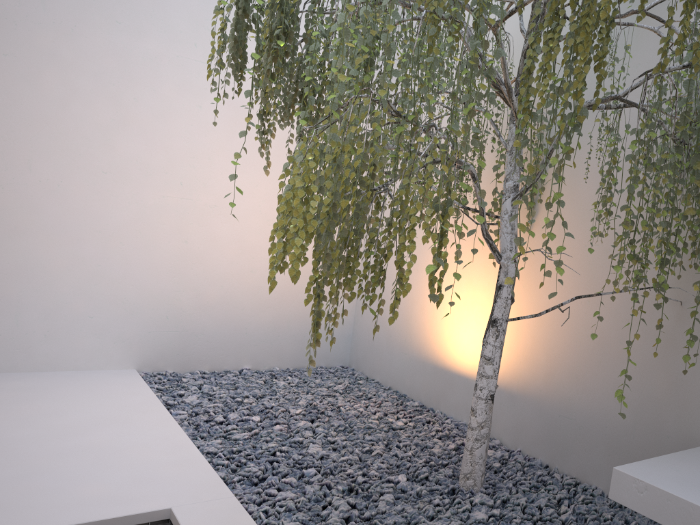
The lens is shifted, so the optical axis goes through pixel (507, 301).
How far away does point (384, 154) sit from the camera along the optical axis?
191 centimetres

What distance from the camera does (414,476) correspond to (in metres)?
2.65

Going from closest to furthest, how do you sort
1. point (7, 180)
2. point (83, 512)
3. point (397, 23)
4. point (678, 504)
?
1. point (678, 504)
2. point (83, 512)
3. point (397, 23)
4. point (7, 180)

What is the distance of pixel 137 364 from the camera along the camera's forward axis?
371cm

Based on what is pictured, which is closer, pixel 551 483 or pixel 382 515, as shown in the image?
pixel 382 515

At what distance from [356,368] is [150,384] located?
1.44m

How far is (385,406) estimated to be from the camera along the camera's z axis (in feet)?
12.2

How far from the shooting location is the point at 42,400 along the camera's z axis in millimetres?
2900

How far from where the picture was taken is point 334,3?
8.40ft

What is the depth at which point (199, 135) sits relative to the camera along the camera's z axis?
3.74 m

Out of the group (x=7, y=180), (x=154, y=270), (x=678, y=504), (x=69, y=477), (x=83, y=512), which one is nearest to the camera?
(x=678, y=504)

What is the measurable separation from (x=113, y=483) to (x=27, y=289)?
1907mm

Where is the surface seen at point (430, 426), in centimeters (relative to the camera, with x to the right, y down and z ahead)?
(-47, 74, 338)

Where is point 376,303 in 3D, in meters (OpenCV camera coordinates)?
(-1.04, 0.01, 4.41)

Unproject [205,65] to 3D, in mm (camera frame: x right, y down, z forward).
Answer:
(-2005, -1518, 3707)

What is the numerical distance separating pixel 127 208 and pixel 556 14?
10.3 feet

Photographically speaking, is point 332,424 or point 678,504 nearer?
point 678,504

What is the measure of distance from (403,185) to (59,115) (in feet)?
9.55

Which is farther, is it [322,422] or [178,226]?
[178,226]

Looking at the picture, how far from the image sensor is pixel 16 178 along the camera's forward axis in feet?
10.5

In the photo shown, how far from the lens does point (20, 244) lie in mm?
3240

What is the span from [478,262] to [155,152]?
85.0 inches

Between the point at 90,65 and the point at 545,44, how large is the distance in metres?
3.07
